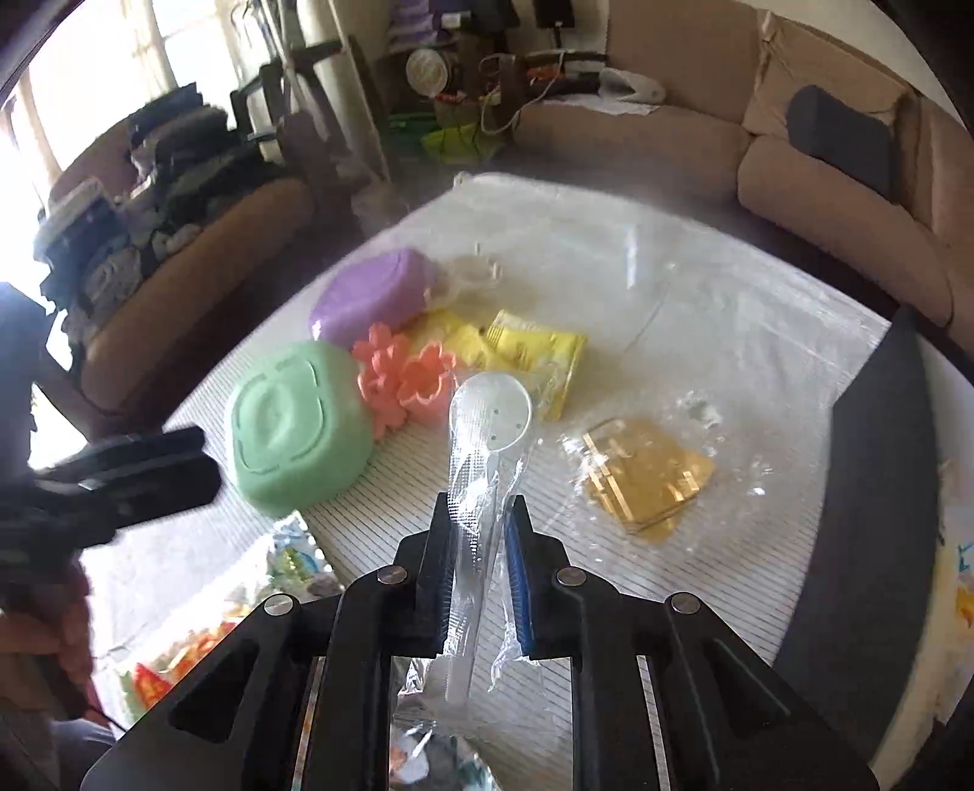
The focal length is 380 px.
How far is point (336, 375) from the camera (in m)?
0.246
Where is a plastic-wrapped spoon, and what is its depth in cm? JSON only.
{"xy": [487, 426], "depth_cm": 13.9}
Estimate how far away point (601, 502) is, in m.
0.204
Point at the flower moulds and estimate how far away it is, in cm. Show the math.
Position in the image: (405, 378)
Endpoints: (358, 387), (456, 359)
Apparent span = sqrt((456 - 358)^2 + (387 - 359)^2) = 102 px
Actual span: about 6.8 cm
Depth = focal length * actual span / apparent span = 380 * 6.8 / 102 = 25.3 cm
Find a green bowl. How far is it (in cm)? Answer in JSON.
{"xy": [299, 420], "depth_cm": 23.1}
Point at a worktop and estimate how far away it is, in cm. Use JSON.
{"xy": [731, 305], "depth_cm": 27.1}
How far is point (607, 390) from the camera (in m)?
0.247
